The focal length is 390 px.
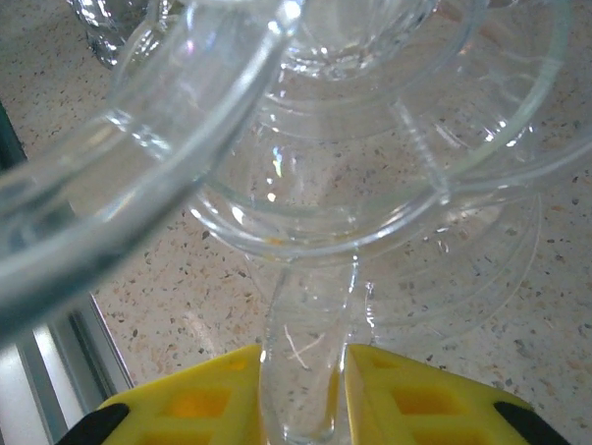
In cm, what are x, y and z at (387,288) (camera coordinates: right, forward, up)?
(3.5, 14.7, -2.5)

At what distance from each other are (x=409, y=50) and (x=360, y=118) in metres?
0.043

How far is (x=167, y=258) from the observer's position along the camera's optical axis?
183mm

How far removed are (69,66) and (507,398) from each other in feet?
1.032

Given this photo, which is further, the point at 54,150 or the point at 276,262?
the point at 54,150

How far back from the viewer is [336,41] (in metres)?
0.199

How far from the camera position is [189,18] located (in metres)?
0.217

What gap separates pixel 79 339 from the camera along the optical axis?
0.182 metres

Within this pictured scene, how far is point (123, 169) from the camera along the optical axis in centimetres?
20.1

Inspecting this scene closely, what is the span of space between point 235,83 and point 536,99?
0.145m

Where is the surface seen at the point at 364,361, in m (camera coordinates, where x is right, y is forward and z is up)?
(0.014, 0.079, -0.028)

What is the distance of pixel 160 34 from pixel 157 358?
0.176 metres

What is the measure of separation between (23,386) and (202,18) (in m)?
0.209

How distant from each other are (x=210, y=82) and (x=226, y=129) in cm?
3.5

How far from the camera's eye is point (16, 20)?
0.316 meters

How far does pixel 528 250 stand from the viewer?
138mm

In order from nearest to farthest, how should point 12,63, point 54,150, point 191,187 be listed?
1. point 191,187
2. point 54,150
3. point 12,63

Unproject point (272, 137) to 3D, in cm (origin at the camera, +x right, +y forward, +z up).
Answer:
(-1.2, 19.0, 4.2)

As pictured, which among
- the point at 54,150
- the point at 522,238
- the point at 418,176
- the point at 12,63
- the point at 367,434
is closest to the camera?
the point at 367,434

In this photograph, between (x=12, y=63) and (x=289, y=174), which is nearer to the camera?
(x=289, y=174)

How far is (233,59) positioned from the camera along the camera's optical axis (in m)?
0.213

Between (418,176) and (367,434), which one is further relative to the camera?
(418,176)

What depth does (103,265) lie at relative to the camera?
7.34 inches
